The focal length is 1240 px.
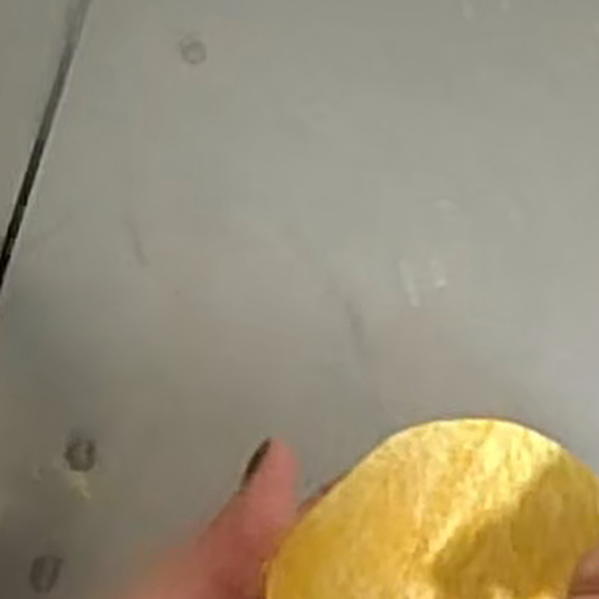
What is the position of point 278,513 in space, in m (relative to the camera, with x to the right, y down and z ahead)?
(-0.005, 0.052, 0.305)

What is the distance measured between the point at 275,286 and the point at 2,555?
0.146m

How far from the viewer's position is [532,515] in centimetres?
31.7

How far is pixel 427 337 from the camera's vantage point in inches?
19.93

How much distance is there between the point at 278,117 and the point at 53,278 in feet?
0.377

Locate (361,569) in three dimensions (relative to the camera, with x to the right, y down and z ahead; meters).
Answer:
(0.016, 0.067, 0.311)

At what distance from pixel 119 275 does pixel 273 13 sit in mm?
135

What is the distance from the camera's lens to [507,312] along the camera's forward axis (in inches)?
19.94

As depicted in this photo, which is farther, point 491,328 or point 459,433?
point 491,328

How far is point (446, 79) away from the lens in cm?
53.3

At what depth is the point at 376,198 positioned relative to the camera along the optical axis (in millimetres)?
519

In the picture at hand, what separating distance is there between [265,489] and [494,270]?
231 mm

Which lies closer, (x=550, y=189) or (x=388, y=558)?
(x=388, y=558)

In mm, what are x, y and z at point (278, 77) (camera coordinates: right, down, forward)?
(-9, -96, 534)

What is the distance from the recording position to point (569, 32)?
53.6 cm

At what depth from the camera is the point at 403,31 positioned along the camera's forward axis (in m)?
0.540

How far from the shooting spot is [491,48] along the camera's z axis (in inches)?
21.09

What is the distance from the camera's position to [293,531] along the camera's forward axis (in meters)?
0.311

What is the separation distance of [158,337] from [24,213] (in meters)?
0.076

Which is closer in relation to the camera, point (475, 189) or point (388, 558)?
point (388, 558)

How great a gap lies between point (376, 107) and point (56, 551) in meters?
0.220
